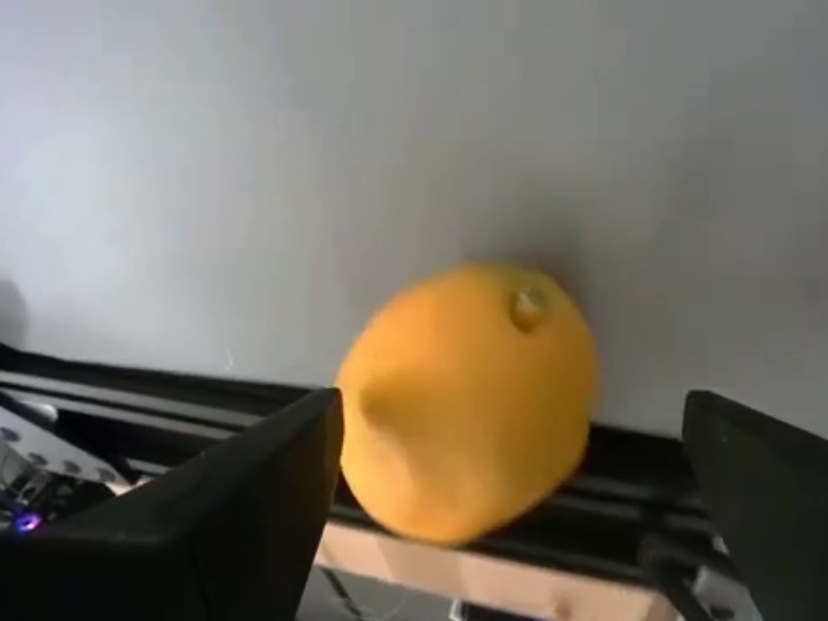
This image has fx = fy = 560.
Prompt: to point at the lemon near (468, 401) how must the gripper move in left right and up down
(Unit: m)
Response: That's 0.01 meters left and 0.00 meters up.

